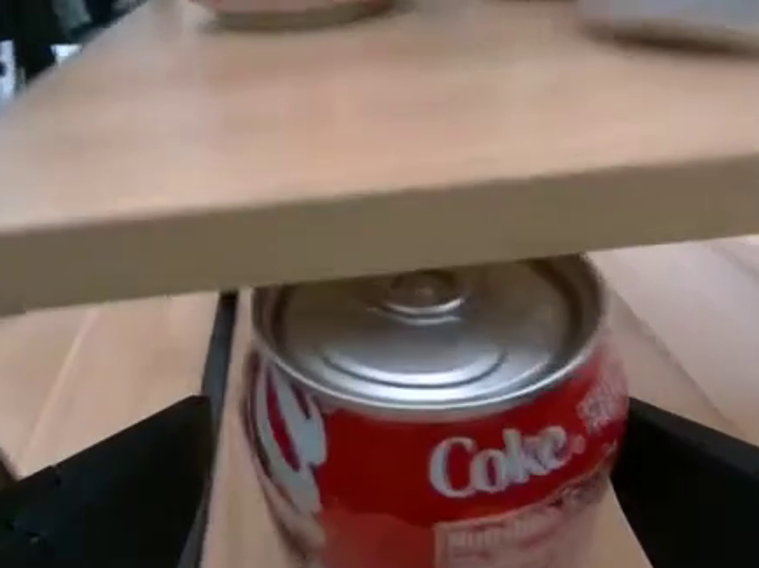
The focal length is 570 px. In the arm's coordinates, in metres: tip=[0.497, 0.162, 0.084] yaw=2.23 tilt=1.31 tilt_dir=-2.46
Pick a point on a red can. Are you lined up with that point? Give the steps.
Red can: at (424, 446)
Going straight down, the gripper lands at: (411, 413)
Gap right in the picture ≈ 0.001 m
Gap up in the picture ≈ -0.027 m
Picture right, in the arm's axes = (cos(yaw), sin(yaw)) = (cos(2.23), sin(2.23)) = (-0.612, 0.790)
Picture up, in the arm's axes = (-sin(yaw), cos(yaw)) = (-0.790, -0.612)
Move = gap right * picture right + gap up * picture up = 0.001 * (-0.612, 0.790) + (-0.027) * (-0.790, -0.612) = (0.021, 0.017) m
Target = tip + move = (0.497, 0.162) + (0.021, 0.017) = (0.518, 0.179) m
Distance to move = sqrt(0.021^2 + 0.017^2) = 0.027 m
Lined up (within 0.02 m)? 0.027 >= 0.02, so no
